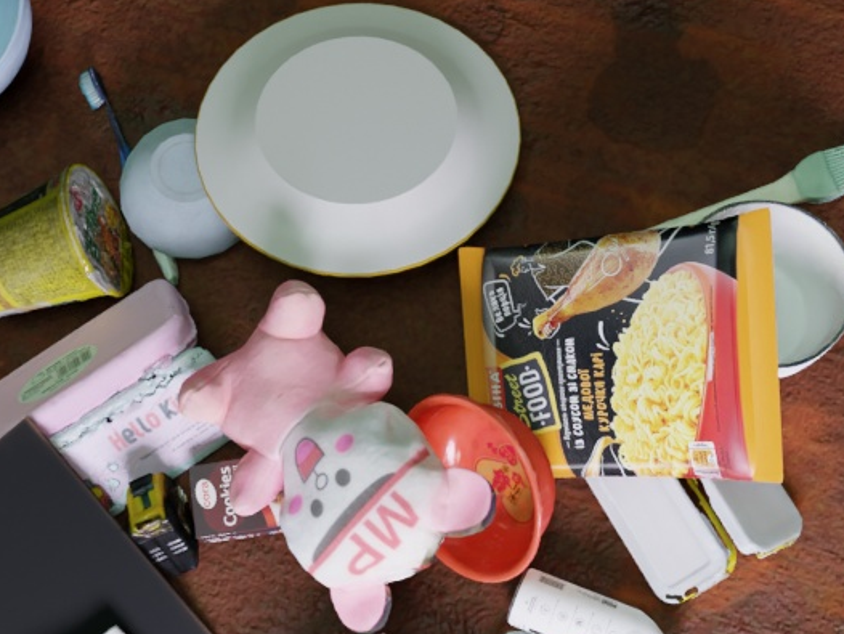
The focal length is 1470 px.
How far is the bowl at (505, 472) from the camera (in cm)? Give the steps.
Edges: (464, 396), (501, 583)
Actual span across the view: about 12.6 cm
Apparent span = sqrt((501 - 464)^2 + (583 - 396)^2) = 191 px
Depth = focal length * actual span / apparent span = 1470 * 12.6 / 191 = 97.0 cm
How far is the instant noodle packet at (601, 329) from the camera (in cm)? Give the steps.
Edges: (465, 345), (776, 345)
Actual span across the view: about 19.9 cm
Apparent span = 776 - 465 = 311 px
Depth = focal length * actual span / apparent span = 1470 * 19.9 / 311 = 94.1 cm
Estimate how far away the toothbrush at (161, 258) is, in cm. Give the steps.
Edges: (84, 71), (175, 283)
Actual span across the view: about 17.3 cm
Apparent span = sqrt((175 - 84)^2 + (283 - 71)^2) = 231 px
Depth = focal length * actual span / apparent span = 1470 * 17.3 / 231 = 110.1 cm
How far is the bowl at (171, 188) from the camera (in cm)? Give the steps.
Edges: (158, 125), (206, 258)
Actual span across the view: about 10.2 cm
Apparent span = sqrt((206 - 158)^2 + (258 - 125)^2) = 141 px
Depth = focal length * actual span / apparent span = 1470 * 10.2 / 141 = 106.3 cm
